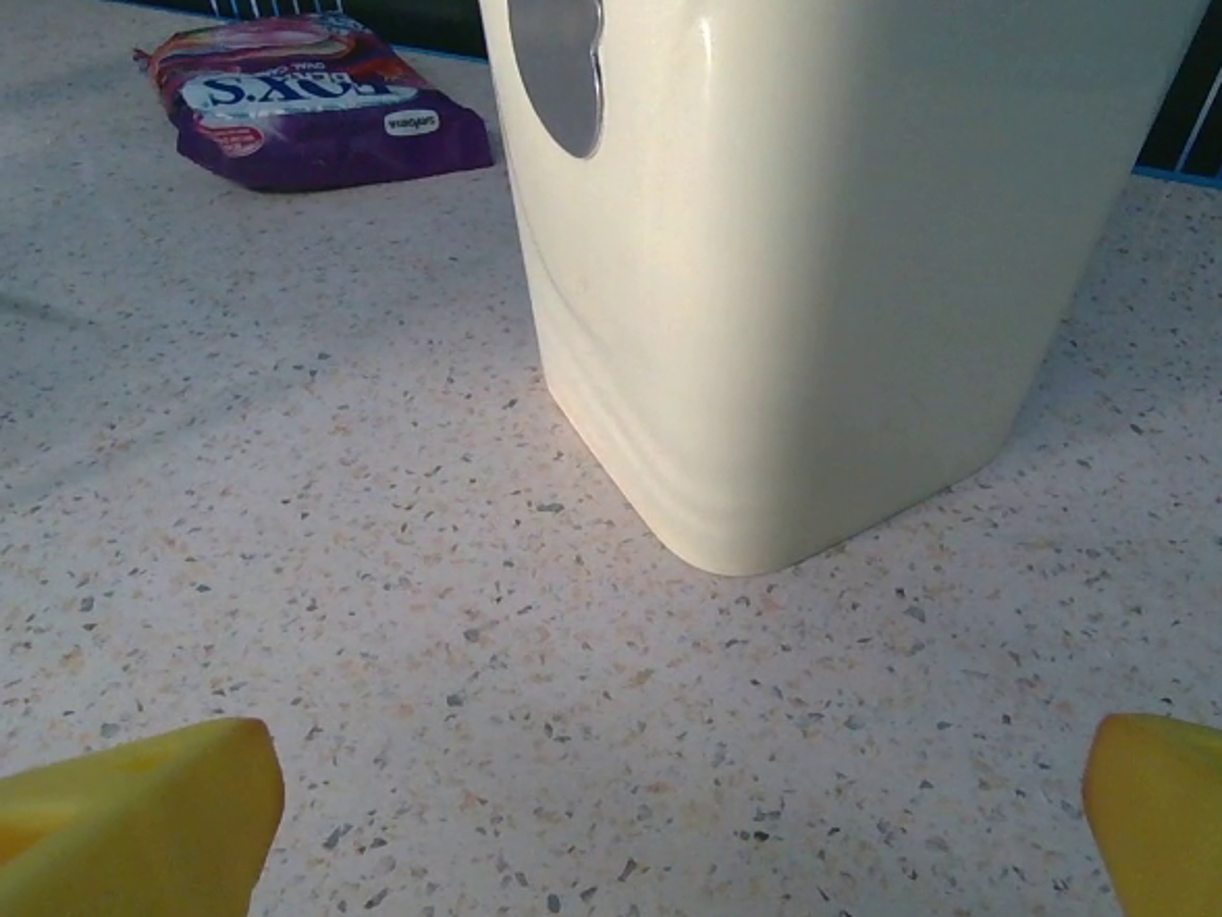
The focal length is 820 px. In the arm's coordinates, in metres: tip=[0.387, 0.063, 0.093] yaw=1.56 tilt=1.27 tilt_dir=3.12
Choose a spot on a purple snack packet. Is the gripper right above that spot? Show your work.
Purple snack packet: pixel (294, 105)
Spot straight below the gripper: below the picture
Error right in the picture ≈ -0.157 m
Error up in the picture ≈ 0.301 m
Picture right, in the arm's axes = (cos(yaw), sin(yaw)) = (cos(1.56), sin(1.56)) = (0.011, 1.000)
Picture up, in the arm's axes = (-sin(yaw), cos(yaw)) = (-1.000, 0.011)
Move = error right × picture right + error up × picture up = -0.157 × (0.011, 1.000) + 0.301 × (-1.000, 0.011) = (-0.303, -0.154) m
New position = tip + move = (0.387, 0.063) + (-0.303, -0.154) = (0.084, -0.091) m
Distance to move = √((-0.303)² + (-0.154)²) = 0.340 m
Lined up (within 0.02 m)? 0.340 ≥ 0.02, so no
